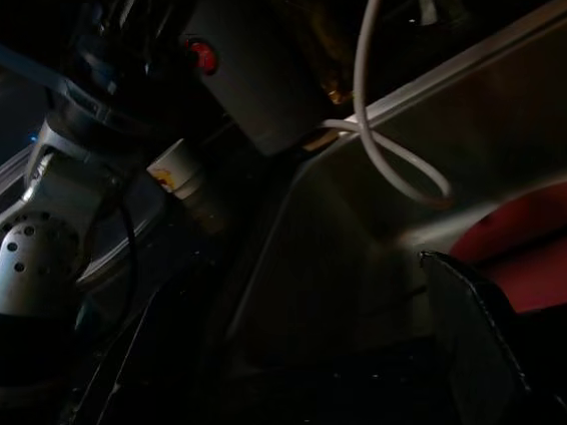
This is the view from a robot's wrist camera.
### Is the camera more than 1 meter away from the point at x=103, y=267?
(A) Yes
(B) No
(B) No

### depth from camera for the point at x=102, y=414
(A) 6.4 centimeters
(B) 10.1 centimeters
(A) 6.4 centimeters

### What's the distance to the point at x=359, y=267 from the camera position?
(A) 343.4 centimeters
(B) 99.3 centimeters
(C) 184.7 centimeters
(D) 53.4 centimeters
(D) 53.4 centimeters

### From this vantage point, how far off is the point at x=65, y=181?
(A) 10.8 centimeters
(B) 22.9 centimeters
(B) 22.9 centimeters

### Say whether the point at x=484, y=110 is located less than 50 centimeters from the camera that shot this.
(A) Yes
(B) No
(A) Yes

